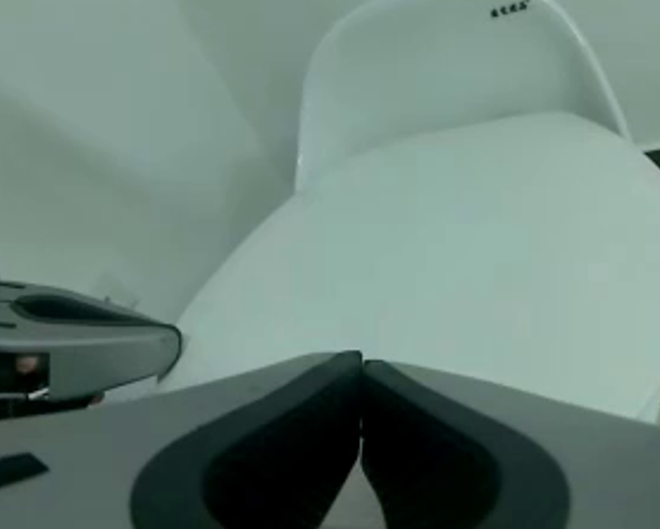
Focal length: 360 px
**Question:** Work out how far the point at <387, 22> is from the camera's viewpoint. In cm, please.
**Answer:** 37.4

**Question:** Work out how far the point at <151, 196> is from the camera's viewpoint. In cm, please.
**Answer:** 67.8

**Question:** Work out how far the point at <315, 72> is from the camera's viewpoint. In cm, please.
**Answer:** 43.2

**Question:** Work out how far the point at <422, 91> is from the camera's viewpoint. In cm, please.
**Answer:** 40.5

